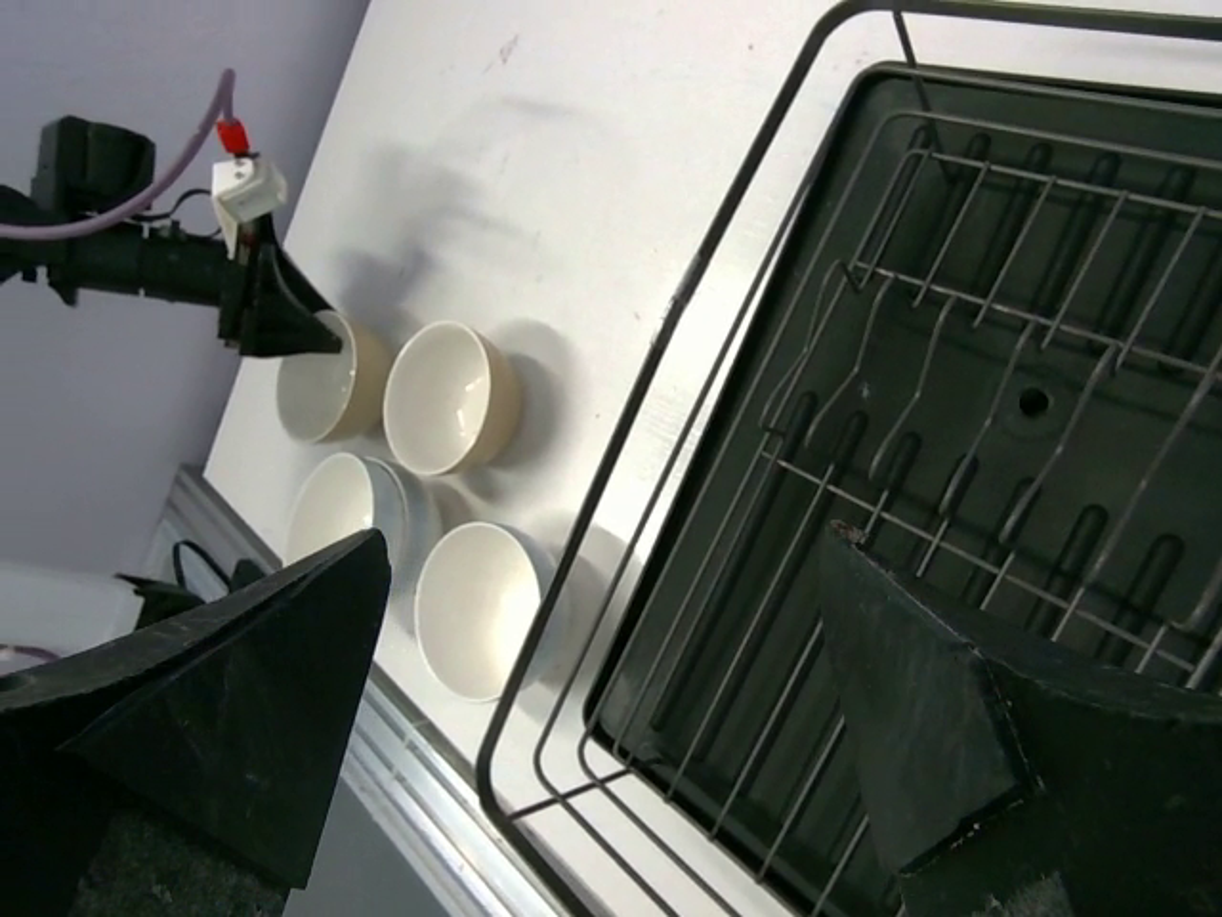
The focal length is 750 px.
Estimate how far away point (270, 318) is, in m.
0.61
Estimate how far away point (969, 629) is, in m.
0.09
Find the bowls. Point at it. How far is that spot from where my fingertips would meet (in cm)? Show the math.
Where the fingertips would meet: pixel (598, 547), depth: about 14.9 cm
Bowls: pixel (449, 396), depth: about 60.5 cm
Ahead = object depth - fingertip depth = 60.5 - 14.9 = 45.6 cm
Right of the fingertips: about -13.6 cm
Down from the fingertips: about -6.5 cm
Distance = sqrt(ahead^2 + right^2 + down^2) = sqrt(45.6^2 + (-13.6)^2 + (-6.5)^2) = 48.0 cm
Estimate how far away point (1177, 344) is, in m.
0.31
